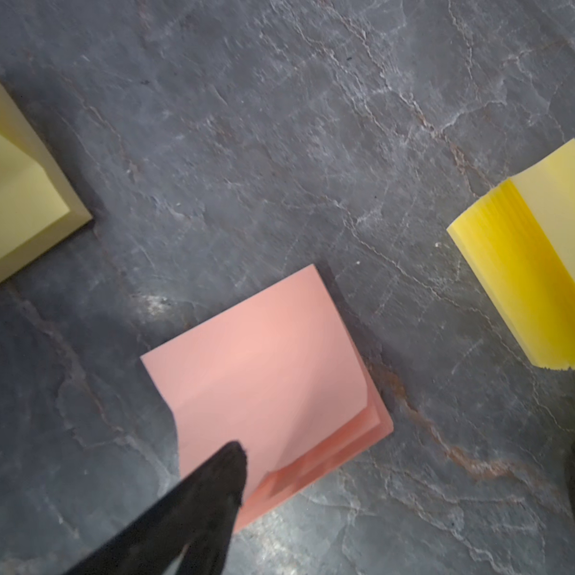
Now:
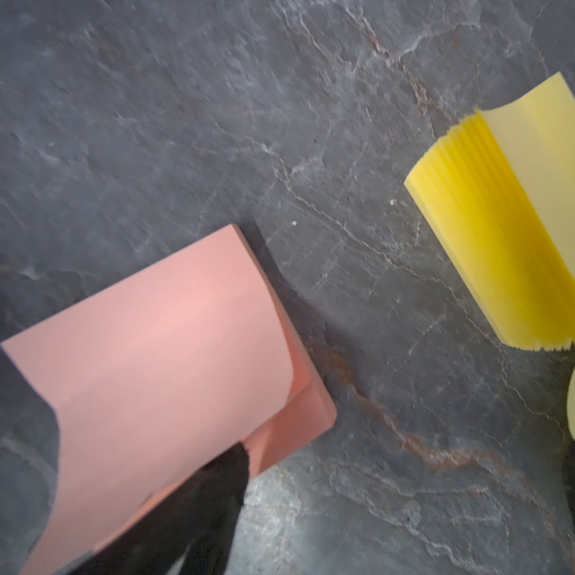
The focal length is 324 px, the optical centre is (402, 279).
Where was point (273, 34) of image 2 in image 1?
[344, 116]
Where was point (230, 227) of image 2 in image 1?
[311, 266]
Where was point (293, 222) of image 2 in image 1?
[357, 262]
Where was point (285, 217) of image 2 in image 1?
[351, 258]
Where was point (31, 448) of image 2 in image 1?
[147, 446]
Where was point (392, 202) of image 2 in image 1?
[436, 245]
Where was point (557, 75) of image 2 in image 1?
[572, 141]
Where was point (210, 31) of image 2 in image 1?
[297, 117]
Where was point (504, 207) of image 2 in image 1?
[534, 251]
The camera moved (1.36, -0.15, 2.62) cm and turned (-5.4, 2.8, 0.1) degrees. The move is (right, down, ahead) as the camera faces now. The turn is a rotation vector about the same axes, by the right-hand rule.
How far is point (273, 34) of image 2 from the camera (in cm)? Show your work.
Same point in image 1: (344, 116)
Lens distortion: small, but non-square pixels can throw off triangulation
Estimated depth: about 12.5 cm
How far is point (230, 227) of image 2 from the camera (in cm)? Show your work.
Same point in image 1: (311, 266)
Lens distortion: small
With the camera's turn undone = (311, 266) rotated by (5.4, -2.8, -0.1) degrees = (293, 235)
Shift in x = 293 - 230 = 63 px
Pixels from centre = 293 - 402 = -109 px
Depth = (focal length * move right - pixels from centre * move ahead) / shift = (324 * 1.36 - (-109) * 2.62) / 63 = (440.64 - (-285.58)) / 63 = 726.22 / 63 = 11.5 cm
